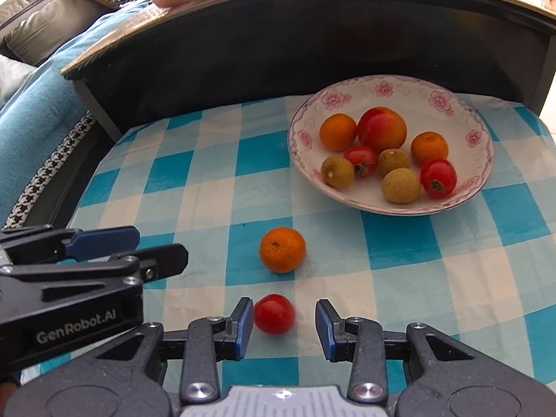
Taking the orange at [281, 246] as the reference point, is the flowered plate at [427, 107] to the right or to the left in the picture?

right

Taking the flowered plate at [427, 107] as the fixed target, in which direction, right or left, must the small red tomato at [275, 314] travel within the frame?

right

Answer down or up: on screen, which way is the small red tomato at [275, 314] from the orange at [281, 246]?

down

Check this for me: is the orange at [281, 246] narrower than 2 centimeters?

No

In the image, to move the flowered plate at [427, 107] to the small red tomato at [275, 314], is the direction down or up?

down

